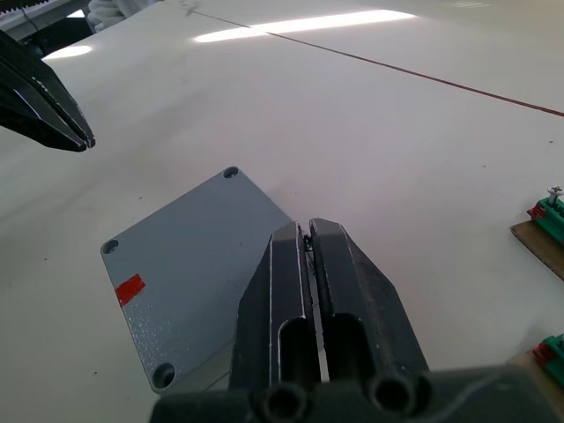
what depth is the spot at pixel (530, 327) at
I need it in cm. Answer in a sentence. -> Measured from the camera, the spot at pixel (530, 327) is 14.3 cm away.
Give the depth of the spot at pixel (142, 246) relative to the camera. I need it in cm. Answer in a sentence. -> Seen from the camera, the spot at pixel (142, 246) lies at a depth of 13.2 cm.
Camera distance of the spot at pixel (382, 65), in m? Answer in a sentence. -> Relative to the camera, the spot at pixel (382, 65) sits at a depth of 0.307 m.
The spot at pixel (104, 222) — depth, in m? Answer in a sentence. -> In this image, the depth of the spot at pixel (104, 222) is roughly 0.232 m.
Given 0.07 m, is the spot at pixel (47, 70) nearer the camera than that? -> No.
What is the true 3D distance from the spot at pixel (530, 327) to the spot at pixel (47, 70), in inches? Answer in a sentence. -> A string stretched from the spot at pixel (530, 327) to the spot at pixel (47, 70) would measure 9.4 in.
